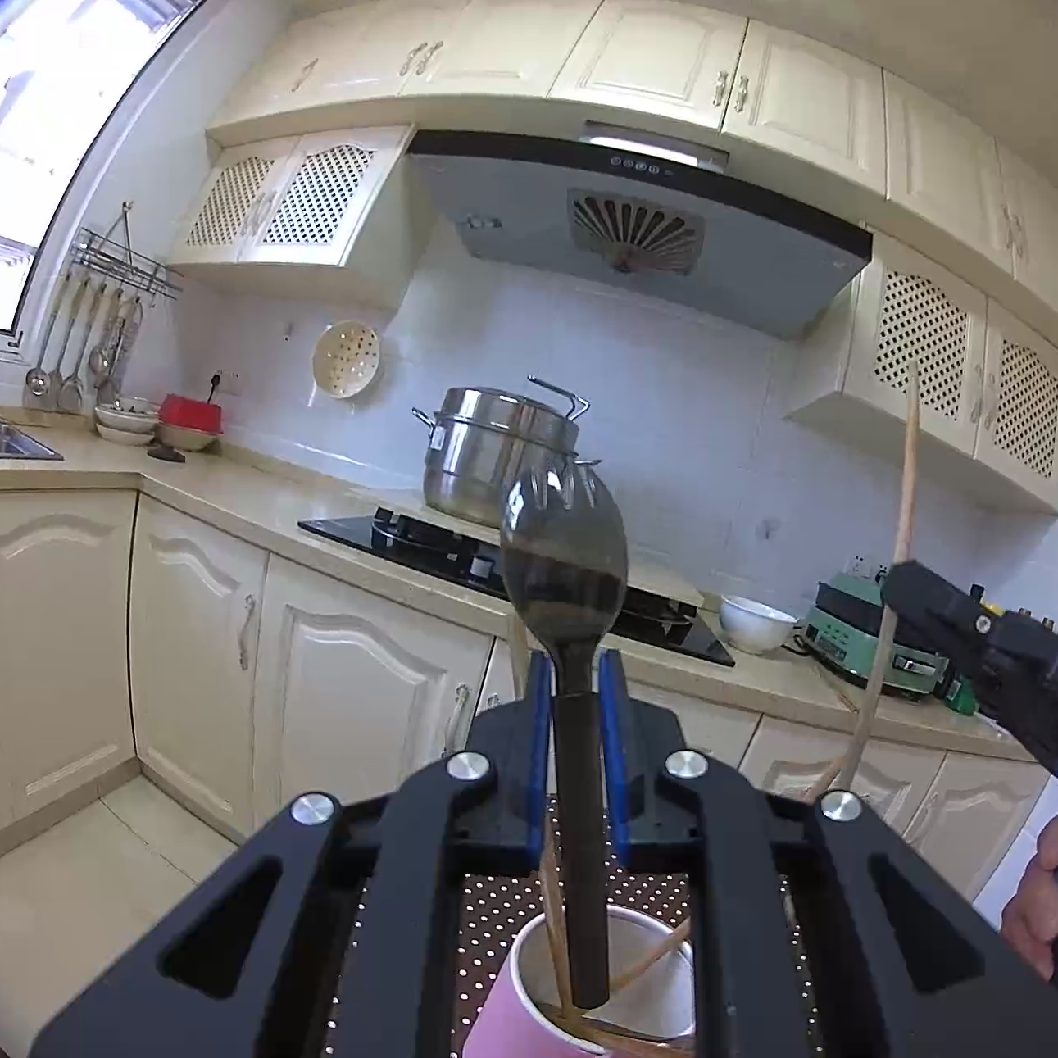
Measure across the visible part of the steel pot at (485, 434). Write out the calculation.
Physical size: about 28.1 cm
Opposite edges: (426, 465), (575, 441)
Apparent size = sqrt((575 - 426)^2 + (465 - 441)^2) = 151 px
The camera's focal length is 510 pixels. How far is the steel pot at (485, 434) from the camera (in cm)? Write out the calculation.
Distance = focal length * physical size / apparent size = 510 * 28.1 / 151 = 94.9 cm
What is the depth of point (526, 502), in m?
0.13
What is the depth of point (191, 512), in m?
0.72
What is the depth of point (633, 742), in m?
0.09
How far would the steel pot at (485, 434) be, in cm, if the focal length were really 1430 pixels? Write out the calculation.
Distance = focal length * physical size / apparent size = 1430 * 28.1 / 151 = 266.1 cm
